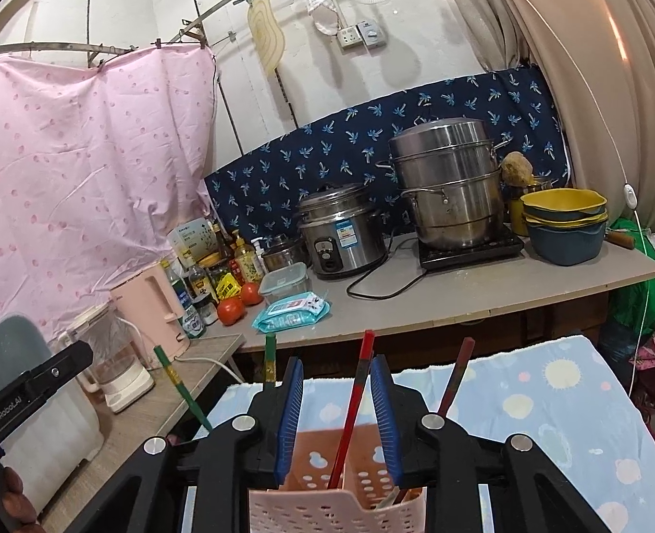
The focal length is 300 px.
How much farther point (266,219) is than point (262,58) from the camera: 34 cm.
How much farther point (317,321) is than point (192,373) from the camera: 11 cm.
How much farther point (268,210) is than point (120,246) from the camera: 44 cm.
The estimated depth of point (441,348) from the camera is 62 cm.
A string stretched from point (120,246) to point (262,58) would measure 84 cm.
